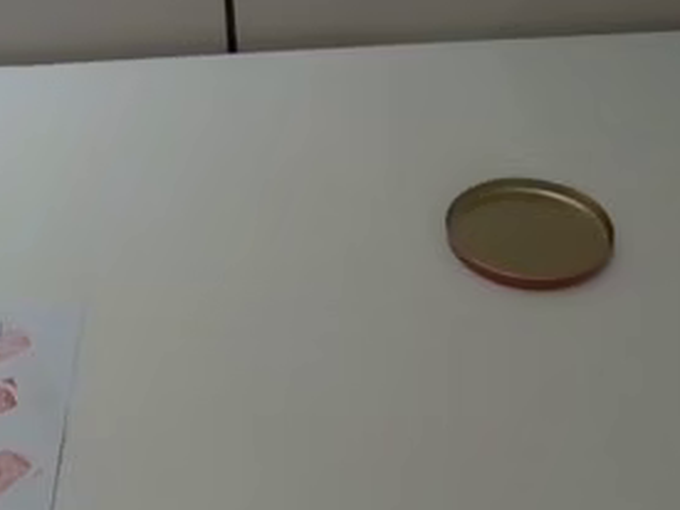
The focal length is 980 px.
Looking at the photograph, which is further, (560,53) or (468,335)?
(560,53)

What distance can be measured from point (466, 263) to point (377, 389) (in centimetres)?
7.4

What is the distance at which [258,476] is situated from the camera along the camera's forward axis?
11.93 inches

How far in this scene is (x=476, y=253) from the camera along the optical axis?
386 millimetres

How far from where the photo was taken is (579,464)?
310 millimetres

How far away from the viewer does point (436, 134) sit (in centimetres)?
45.1

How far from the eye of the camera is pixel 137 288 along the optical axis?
1.212 ft

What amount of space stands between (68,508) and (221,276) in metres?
0.12

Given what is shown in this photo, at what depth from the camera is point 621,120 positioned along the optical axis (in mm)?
466

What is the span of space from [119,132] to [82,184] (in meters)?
0.04

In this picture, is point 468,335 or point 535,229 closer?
point 468,335

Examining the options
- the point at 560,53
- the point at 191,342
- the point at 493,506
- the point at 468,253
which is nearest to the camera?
the point at 493,506

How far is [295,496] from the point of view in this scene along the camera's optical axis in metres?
0.30

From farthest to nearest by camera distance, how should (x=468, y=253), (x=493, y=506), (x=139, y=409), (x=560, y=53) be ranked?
(x=560, y=53) → (x=468, y=253) → (x=139, y=409) → (x=493, y=506)

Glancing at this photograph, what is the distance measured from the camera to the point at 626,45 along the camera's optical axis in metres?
0.52

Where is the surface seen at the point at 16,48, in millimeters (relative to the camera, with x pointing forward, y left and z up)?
(500, 162, 102)

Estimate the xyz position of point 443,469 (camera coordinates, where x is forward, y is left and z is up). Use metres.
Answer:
(0.307, -0.033, -0.069)

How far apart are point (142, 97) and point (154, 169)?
62 millimetres

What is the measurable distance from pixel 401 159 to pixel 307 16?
0.12m

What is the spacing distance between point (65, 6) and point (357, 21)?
145 mm

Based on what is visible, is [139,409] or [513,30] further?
[513,30]

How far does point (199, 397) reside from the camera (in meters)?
0.33

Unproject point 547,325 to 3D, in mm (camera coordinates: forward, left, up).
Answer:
(359, -77, -27)
